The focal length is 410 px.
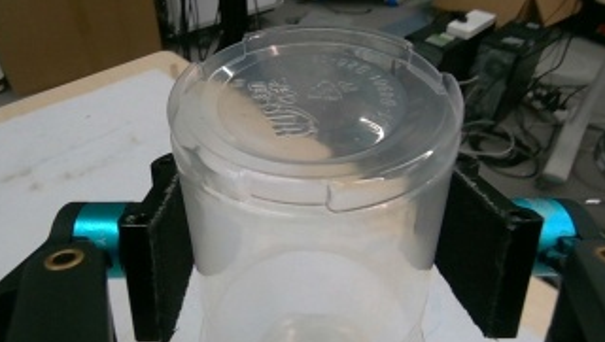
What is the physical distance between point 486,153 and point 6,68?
200.4 cm

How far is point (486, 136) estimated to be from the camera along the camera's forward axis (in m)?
1.644

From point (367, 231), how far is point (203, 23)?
2371 mm

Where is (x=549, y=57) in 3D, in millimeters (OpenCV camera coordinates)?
(1248, -580, 2179)

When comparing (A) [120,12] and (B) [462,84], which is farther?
(A) [120,12]

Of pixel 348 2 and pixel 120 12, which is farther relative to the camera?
pixel 348 2

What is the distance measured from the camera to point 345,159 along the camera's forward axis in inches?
2.83

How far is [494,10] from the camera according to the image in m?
2.147

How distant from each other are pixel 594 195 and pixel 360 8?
71.67 inches

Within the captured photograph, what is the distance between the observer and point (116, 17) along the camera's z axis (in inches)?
72.62

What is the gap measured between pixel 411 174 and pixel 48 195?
0.502m

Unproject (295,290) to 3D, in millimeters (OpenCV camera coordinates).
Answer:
(-1, 23, 81)

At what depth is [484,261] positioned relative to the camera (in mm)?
87

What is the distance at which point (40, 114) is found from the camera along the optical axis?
0.581 m

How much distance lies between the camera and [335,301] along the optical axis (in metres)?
0.083

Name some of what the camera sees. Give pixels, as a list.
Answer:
- clear plastic cup (318,188)

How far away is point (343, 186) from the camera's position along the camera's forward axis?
6.9 cm

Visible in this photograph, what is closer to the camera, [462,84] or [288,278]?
[288,278]
